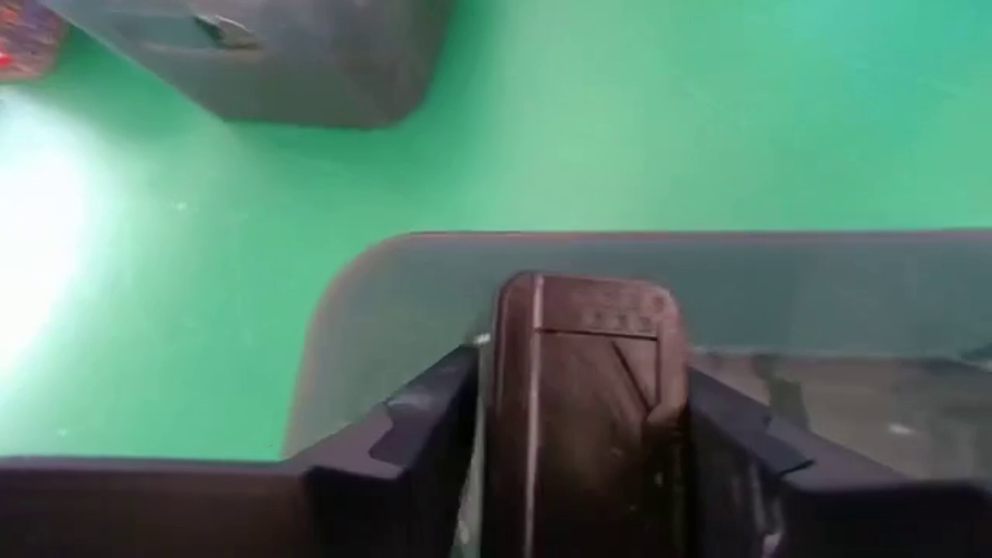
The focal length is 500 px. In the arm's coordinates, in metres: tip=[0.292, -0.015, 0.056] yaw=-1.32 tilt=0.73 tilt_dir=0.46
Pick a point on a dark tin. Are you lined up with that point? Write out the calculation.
Dark tin: pixel (582, 409)
Spot straight below the gripper: (546, 371)
Offset right in the image ~ 0.008 m
Offset up in the image ~ -0.011 m
Image right, in the arm's axes = (cos(yaw), sin(yaw)) = (cos(-1.32), sin(-1.32)) = (0.248, -0.969)
Image up, in the arm's axes = (-sin(yaw), cos(yaw)) = (0.969, 0.248)
Move = offset right * image right + offset up * image up = 0.008 * (0.248, -0.969) + (-0.011) * (0.969, 0.248) = (-0.009, -0.010) m
New position = tip + move = (0.292, -0.015) + (-0.009, -0.010) = (0.283, -0.025) m
Length of the move = sqrt((-0.009)**2 + (-0.010)**2) = 0.013 m
Lined up (within 0.02 m)? 0.013 < 0.02, so yes
